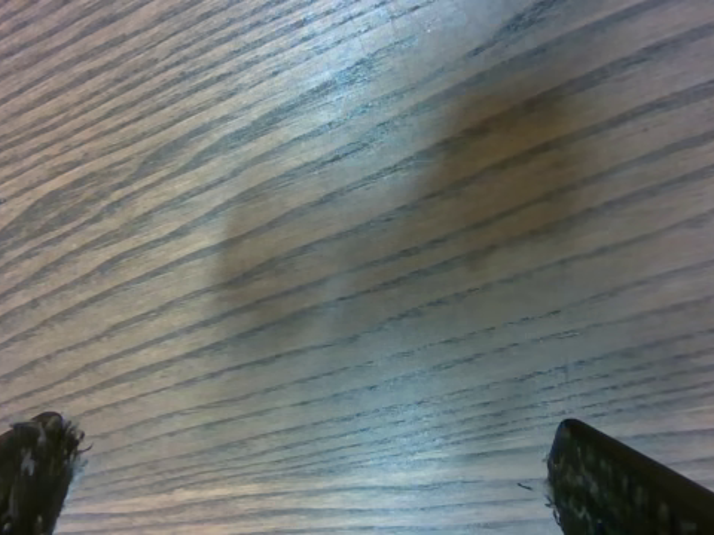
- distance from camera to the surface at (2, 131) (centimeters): 14.2
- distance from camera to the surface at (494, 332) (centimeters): 14.1
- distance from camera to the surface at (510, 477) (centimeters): 15.6
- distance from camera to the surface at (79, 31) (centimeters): 12.9
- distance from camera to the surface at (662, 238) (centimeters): 12.7
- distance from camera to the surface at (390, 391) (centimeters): 15.2
